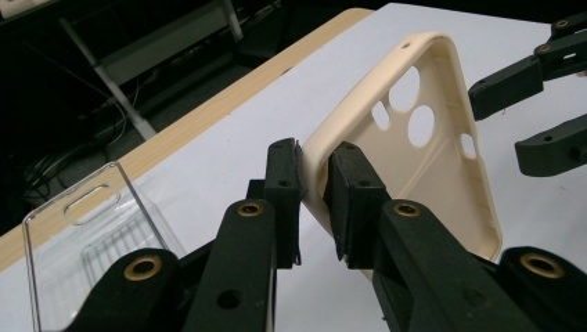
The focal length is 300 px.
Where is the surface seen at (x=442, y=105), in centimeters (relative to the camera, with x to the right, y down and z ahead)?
(6.1, -2.5, 12.2)

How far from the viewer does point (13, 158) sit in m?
1.543

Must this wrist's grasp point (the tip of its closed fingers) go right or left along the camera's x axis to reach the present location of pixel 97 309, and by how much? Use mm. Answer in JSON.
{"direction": "left", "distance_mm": 41}

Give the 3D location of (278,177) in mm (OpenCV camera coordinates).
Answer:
(-4, 3, 82)

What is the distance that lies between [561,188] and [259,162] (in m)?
0.300

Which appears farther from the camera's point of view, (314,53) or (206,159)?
(314,53)

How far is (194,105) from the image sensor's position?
167.0cm

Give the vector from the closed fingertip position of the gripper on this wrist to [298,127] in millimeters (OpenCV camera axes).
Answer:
(-3, -52, 284)

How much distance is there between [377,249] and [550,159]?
0.117 m

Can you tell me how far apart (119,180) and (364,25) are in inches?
18.42

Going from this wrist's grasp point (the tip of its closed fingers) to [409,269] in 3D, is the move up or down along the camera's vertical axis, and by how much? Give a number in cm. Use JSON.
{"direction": "down", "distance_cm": 1.7}

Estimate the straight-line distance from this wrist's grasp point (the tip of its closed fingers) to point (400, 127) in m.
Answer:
0.036

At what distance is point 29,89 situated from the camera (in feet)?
4.335

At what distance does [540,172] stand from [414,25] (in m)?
0.442

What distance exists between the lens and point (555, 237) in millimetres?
240

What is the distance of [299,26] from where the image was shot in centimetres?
103.5

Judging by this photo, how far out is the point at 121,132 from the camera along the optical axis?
1651mm

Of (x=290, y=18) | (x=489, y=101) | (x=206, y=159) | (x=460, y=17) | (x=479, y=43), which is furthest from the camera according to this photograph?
(x=290, y=18)

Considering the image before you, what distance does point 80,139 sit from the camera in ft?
5.096

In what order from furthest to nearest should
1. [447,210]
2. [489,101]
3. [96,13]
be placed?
[96,13] → [489,101] → [447,210]

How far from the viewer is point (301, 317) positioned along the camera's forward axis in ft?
0.793

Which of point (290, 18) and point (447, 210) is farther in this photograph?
point (290, 18)

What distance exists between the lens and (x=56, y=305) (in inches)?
11.66

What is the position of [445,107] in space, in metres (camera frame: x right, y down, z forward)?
(0.062, -0.024, 0.123)

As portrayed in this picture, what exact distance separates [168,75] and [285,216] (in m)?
2.159

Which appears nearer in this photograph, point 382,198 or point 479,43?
point 382,198

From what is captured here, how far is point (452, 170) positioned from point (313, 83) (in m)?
0.338
